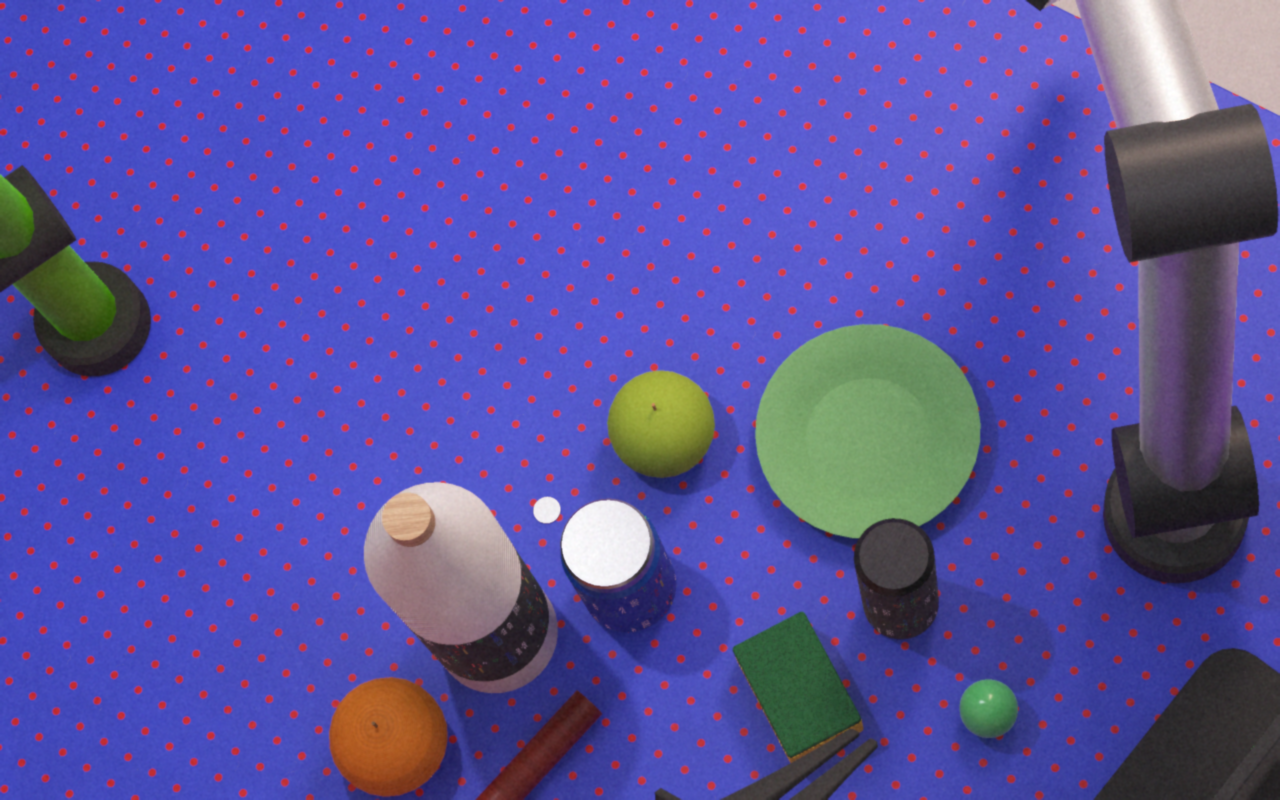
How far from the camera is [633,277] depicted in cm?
199.7

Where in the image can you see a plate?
(867,429)

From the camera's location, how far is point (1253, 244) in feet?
6.377

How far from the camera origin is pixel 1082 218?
1966mm

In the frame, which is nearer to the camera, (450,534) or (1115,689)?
(450,534)

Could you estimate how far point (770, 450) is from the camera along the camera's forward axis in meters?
1.923

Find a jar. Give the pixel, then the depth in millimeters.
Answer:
(617, 565), 1802 millimeters

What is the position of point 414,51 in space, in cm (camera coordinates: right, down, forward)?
(-17.3, -26.8, 207.7)

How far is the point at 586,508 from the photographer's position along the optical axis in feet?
5.961

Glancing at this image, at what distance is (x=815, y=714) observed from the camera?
1840 mm

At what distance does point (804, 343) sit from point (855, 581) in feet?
0.597

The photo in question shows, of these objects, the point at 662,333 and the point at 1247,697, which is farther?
the point at 662,333

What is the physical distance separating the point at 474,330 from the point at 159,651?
0.327 meters

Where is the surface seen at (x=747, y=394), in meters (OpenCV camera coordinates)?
(0.078, -0.004, 1.957)

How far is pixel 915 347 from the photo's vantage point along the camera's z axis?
6.339 ft

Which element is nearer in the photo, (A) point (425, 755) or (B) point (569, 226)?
(A) point (425, 755)

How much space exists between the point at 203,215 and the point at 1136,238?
0.831 metres

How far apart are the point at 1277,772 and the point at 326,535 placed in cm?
73.3

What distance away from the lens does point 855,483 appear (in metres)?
1.922
